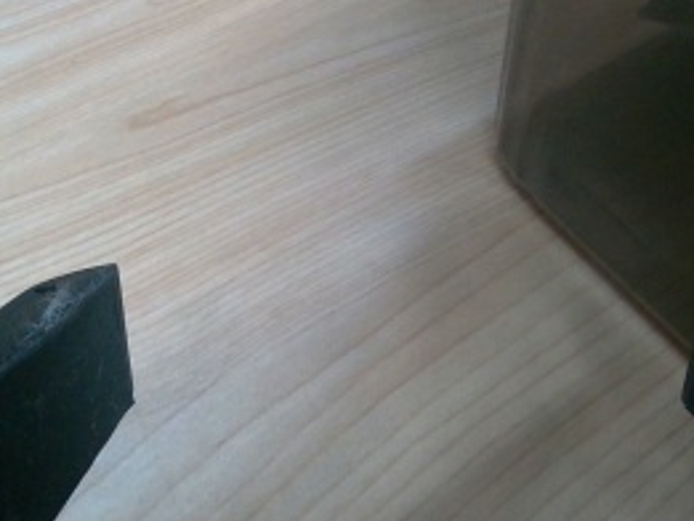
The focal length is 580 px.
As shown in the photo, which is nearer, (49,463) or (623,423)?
(49,463)

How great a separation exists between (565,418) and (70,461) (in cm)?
10.8

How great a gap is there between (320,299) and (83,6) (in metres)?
0.155

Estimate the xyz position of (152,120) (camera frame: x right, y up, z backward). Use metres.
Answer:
(-0.063, 0.045, -0.188)

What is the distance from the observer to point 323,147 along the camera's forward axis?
0.181 meters

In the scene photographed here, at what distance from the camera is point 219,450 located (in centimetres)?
13.3

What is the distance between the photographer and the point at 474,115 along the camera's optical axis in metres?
0.187

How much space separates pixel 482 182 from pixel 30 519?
0.468 ft

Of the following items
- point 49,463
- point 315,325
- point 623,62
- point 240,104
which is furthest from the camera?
point 240,104

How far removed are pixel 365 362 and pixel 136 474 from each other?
0.193 ft

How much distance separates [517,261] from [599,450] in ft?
0.172

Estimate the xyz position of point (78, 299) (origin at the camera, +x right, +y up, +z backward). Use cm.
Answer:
(-3.5, -0.5, -7.6)

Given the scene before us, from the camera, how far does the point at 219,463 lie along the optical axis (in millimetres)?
132

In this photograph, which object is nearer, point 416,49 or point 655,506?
point 655,506

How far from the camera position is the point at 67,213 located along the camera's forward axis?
0.554 feet

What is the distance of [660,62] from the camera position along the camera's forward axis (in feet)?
0.372

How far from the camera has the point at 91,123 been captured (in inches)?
7.38

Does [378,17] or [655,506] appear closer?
[655,506]

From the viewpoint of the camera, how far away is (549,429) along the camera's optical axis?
13.5cm

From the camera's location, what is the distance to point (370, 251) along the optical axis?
0.161 m

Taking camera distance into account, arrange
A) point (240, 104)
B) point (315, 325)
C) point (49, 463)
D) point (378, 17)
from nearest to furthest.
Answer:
point (49, 463), point (315, 325), point (240, 104), point (378, 17)

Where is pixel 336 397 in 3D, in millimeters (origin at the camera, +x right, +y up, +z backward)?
(-3, -33, -139)

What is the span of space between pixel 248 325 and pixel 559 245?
8.8cm
